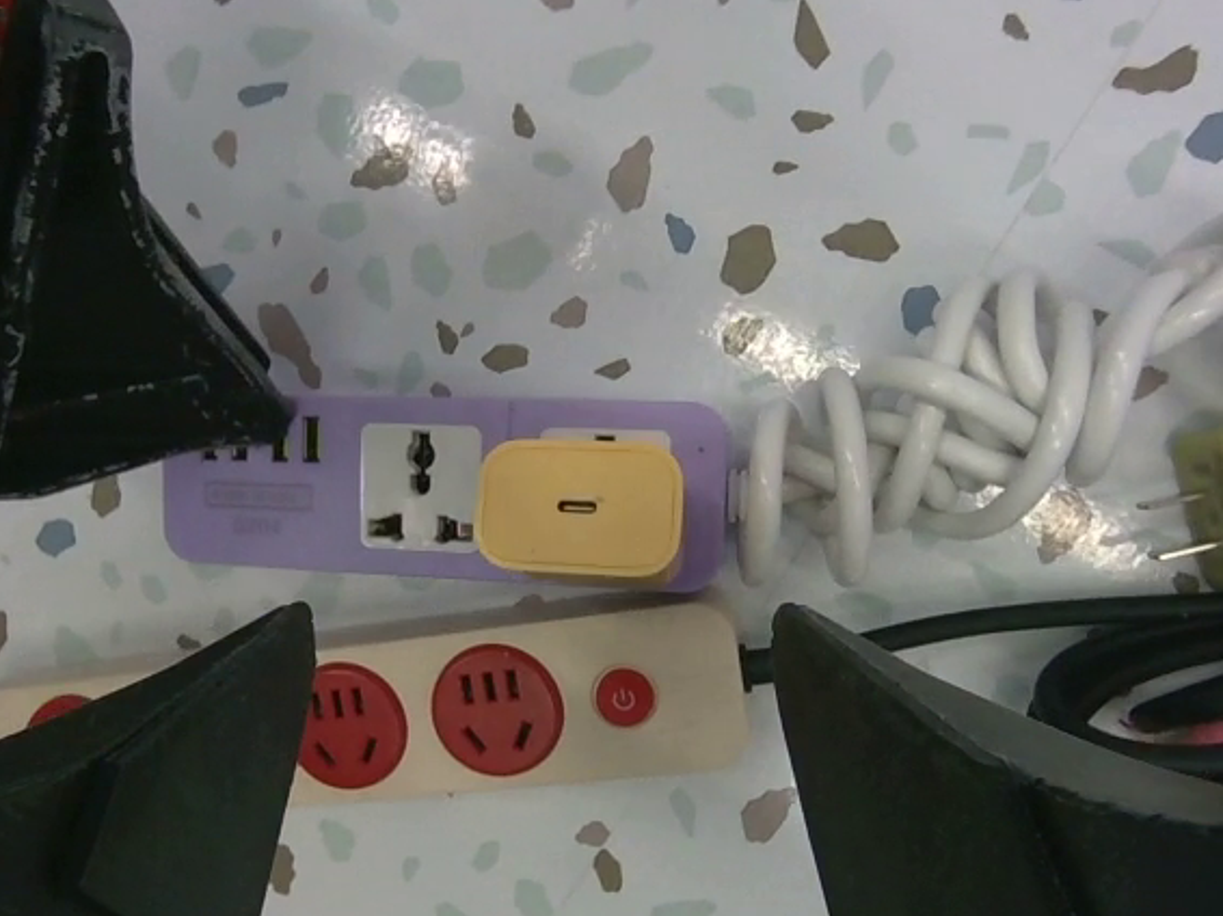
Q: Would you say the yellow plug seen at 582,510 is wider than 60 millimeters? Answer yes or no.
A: no
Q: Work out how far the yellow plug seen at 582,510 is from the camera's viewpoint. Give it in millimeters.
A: 174
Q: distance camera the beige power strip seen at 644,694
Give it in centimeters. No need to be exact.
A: 22
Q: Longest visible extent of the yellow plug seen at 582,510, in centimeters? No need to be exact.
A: 4
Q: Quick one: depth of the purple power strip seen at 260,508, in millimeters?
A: 238
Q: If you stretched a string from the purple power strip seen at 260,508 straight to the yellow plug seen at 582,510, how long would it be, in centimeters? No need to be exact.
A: 11
